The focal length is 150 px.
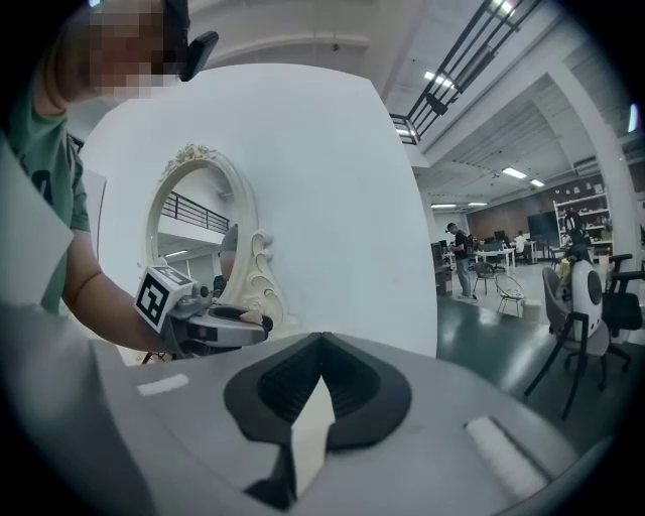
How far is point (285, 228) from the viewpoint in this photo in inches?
18.94

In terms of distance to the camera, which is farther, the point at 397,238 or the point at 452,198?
the point at 452,198

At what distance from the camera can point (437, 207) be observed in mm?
4126

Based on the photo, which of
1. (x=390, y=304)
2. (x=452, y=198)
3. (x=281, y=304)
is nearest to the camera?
(x=281, y=304)

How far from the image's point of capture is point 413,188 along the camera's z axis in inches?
21.01

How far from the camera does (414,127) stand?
2171mm

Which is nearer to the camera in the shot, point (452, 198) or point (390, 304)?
point (390, 304)

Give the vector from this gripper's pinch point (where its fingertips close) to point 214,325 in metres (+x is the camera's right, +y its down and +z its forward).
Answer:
(-0.137, 0.037, 0.062)

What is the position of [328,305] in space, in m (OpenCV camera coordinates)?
(0.019, 0.158, 0.488)

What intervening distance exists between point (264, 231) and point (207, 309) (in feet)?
0.989

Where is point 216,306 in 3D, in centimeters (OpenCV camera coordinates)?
(-18.1, 8.4, 22.4)

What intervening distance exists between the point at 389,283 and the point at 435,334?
346 millimetres

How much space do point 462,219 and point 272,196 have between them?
704.6 cm

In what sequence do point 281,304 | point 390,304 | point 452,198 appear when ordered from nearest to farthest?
point 281,304, point 390,304, point 452,198

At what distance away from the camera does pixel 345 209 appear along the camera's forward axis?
50.2 centimetres

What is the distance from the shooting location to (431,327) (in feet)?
1.725

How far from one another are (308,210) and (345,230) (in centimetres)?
13.8

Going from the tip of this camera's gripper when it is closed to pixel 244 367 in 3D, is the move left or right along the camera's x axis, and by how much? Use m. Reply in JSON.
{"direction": "left", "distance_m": 0.029}

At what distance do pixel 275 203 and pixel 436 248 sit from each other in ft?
13.925

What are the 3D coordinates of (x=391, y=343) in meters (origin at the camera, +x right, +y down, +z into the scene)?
(0.263, 0.324, 0.506)

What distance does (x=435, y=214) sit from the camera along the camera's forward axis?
14.827ft

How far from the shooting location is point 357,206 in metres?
0.507

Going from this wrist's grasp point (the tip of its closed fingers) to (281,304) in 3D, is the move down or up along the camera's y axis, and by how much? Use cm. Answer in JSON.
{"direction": "down", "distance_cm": 9.2}

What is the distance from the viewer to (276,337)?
0.443 metres

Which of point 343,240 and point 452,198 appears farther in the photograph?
point 452,198

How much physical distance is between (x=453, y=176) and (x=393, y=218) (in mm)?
3799

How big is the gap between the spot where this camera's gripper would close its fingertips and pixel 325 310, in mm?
399
